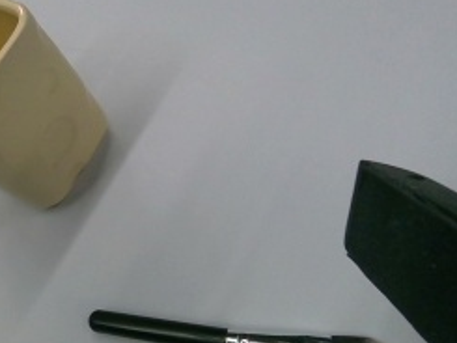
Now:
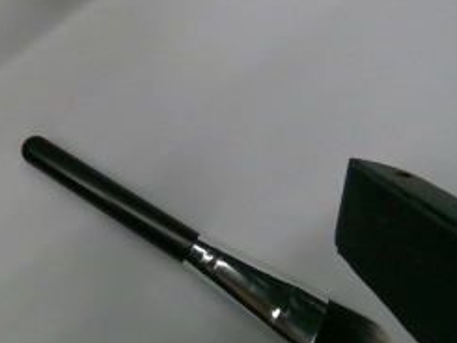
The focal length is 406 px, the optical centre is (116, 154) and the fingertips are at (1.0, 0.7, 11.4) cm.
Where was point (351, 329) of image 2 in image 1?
out of view
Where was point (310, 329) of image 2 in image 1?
out of view
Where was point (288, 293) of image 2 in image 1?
[303, 342]
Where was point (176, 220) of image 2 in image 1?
[207, 326]
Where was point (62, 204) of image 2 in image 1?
out of view
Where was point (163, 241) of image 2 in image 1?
out of view
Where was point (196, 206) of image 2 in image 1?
[222, 312]
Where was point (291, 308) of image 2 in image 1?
out of view
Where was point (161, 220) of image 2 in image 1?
[197, 331]
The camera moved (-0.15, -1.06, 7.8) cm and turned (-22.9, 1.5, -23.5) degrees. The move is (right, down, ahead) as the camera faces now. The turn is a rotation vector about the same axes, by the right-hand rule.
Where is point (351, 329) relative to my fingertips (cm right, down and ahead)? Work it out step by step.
Match in image 1: out of view, so can't triangulate
Depth ~ 12.2 cm
Right of the camera = (x - centre x) * depth / focal length = (351 - 116) * 12.2 / 406 = 7.1 cm
Down from the camera = (y - centre y) * depth / focal length = (329 - 154) * 12.2 / 406 = 5.3 cm
Offset = (right, down, depth) - fingertips = (7.1, 5.3, 12.2) - (1.0, 0.7, 11.4) = (6.1, 4.6, 0.8) cm
Between the fingers? no
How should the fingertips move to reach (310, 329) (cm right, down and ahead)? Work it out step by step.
Match in image 1: out of view, so can't triangulate
Depth ~ 12.3 cm
Right of the camera = (x - centre x) * depth / focal length = (310 - 116) * 12.3 / 406 = 5.9 cm
Down from the camera = (y - centre y) * depth / focal length = (329 - 154) * 12.3 / 406 = 5.3 cm
Offset = (right, down, depth) - fingertips = (5.9, 5.3, 12.3) - (1.0, 0.7, 11.4) = (4.9, 4.6, 0.9) cm
Between the fingers? no
